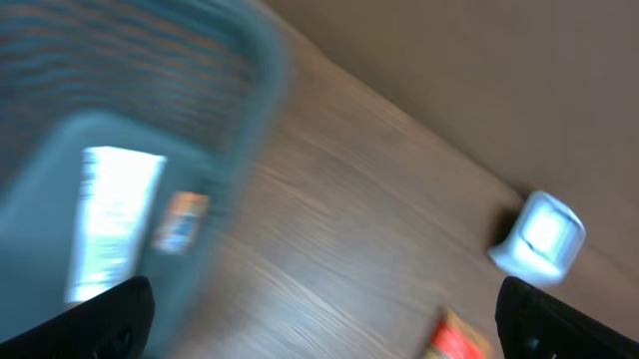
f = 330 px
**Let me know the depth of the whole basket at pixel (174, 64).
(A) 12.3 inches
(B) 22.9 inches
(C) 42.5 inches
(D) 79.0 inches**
A

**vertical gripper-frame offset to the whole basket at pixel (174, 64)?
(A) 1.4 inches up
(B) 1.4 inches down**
A

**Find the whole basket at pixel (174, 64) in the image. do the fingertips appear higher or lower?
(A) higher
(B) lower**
B

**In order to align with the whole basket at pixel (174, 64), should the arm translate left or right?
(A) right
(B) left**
B

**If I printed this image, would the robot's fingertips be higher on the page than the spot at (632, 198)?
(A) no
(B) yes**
A

